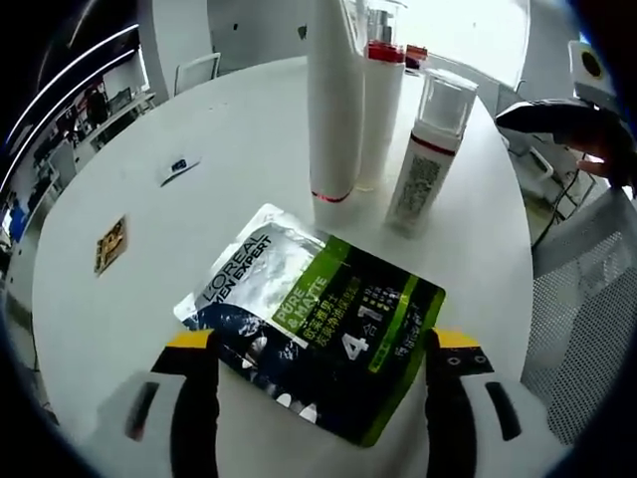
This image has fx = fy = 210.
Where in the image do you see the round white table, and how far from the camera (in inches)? (149, 289), 5.1 inches
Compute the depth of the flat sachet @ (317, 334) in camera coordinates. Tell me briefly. That's 4.6 inches.
